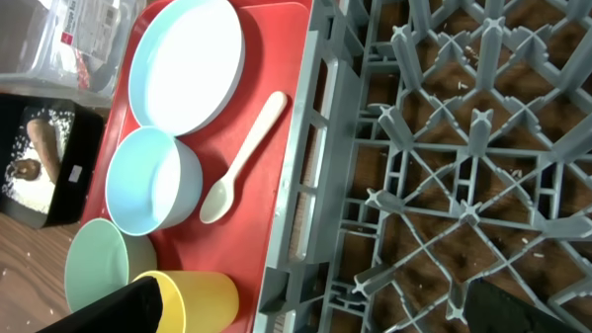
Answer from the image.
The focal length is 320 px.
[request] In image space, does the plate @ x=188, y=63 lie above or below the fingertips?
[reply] The plate @ x=188, y=63 appears above the fingertips in the picture.
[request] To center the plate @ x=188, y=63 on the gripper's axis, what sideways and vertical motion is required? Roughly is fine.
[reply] The alignment correction needed for the plate @ x=188, y=63 in the tool frame is 0.16 meters left and 0.03 meters up.
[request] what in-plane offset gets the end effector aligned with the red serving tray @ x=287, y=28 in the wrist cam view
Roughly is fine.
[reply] The offset is 0.03 meters left and 0.07 meters up.
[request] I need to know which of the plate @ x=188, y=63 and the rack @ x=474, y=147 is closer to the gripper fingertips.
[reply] the rack
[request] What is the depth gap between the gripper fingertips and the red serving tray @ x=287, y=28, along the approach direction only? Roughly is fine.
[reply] Around 0.31 meters to go.
